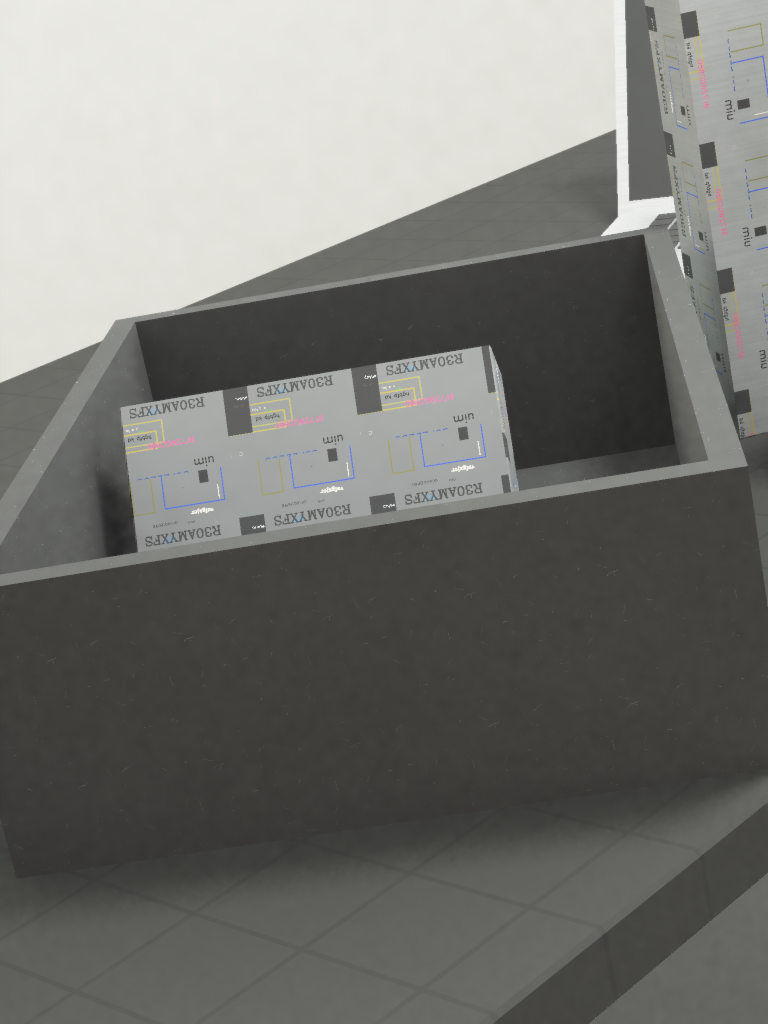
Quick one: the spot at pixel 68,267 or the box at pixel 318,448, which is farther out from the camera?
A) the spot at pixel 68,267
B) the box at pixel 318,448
A)
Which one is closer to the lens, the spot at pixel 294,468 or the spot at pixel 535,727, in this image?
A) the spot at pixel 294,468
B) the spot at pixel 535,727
B)
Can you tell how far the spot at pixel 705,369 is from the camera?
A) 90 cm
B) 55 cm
A)
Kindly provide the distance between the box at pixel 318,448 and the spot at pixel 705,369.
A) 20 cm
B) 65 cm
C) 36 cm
A)
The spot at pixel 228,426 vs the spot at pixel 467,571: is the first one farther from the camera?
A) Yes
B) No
A)
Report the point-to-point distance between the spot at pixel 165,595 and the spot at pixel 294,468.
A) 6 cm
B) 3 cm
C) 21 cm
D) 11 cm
C)
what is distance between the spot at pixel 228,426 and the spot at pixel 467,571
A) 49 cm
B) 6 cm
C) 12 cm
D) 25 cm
D)
